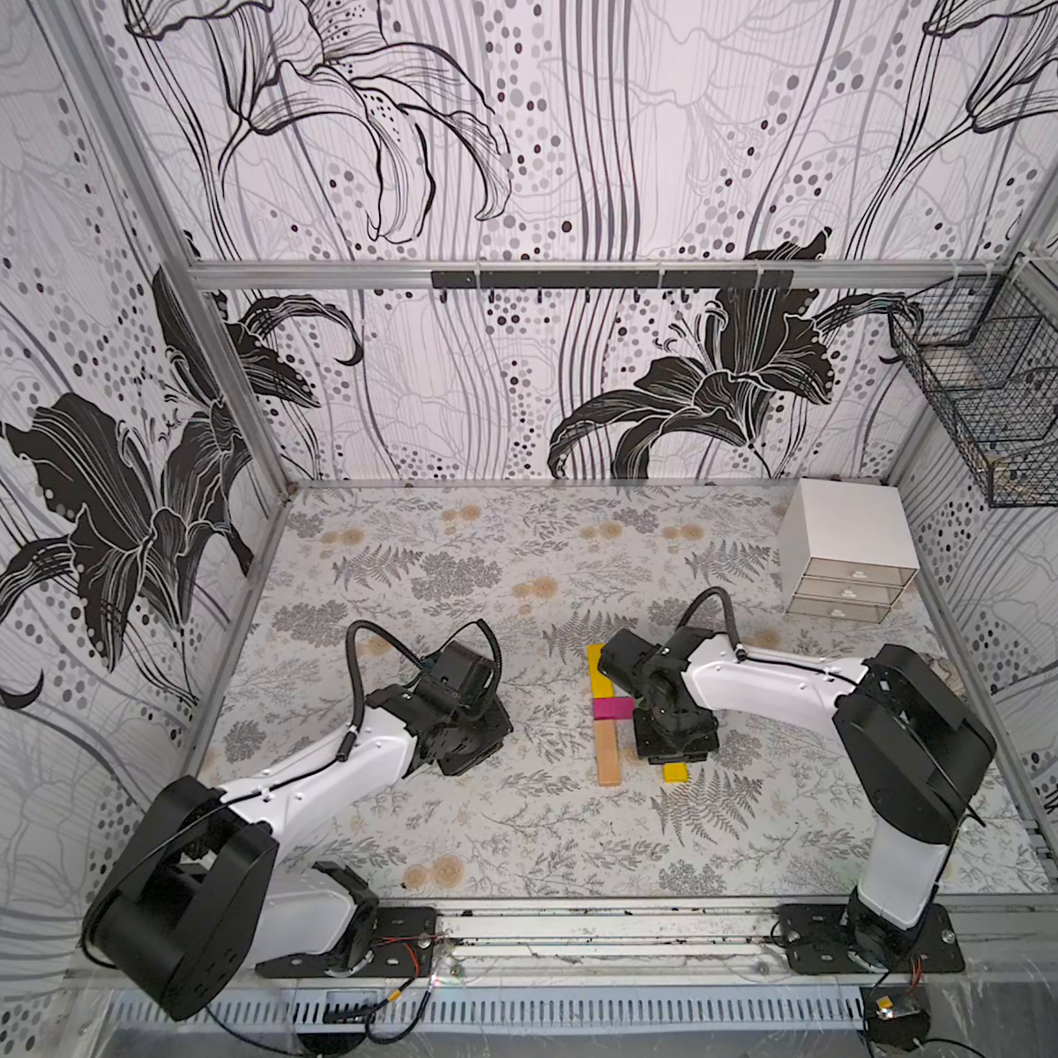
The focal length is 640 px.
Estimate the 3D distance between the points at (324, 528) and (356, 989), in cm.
72.4
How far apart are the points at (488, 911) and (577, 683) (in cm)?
32.2
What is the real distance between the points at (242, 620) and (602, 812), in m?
0.690
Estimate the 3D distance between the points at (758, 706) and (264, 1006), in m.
0.644
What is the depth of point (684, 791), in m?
0.866
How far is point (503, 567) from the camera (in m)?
1.110
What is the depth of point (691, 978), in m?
0.732
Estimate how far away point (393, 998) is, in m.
0.716
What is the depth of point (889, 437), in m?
1.204
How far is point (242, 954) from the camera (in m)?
0.457
